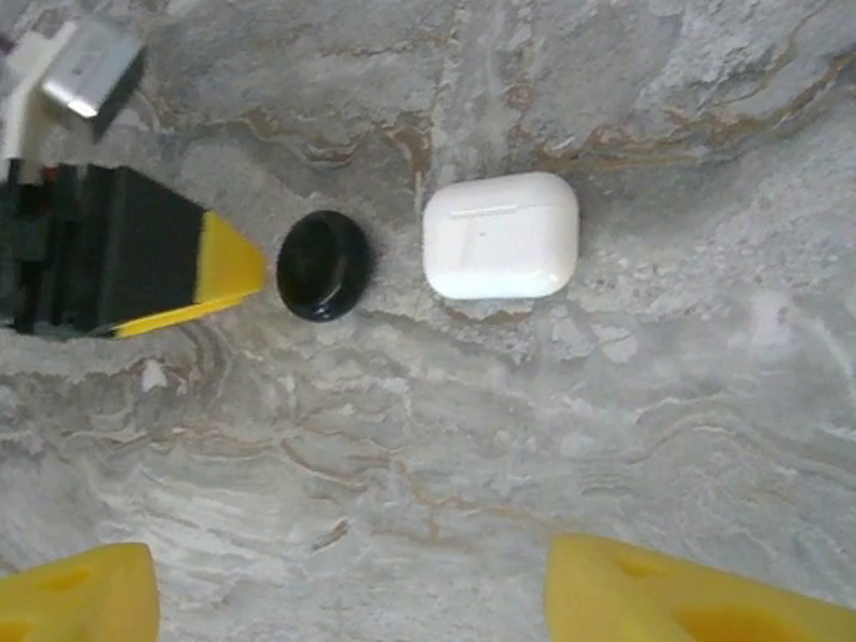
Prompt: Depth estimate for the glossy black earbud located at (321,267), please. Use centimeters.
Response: 30.2 centimeters.

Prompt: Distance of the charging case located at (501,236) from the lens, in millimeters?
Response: 252 millimeters.

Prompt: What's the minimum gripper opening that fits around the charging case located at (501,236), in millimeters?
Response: I'd say 58 millimeters.

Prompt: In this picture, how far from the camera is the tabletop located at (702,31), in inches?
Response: Approximately 9.3 inches.

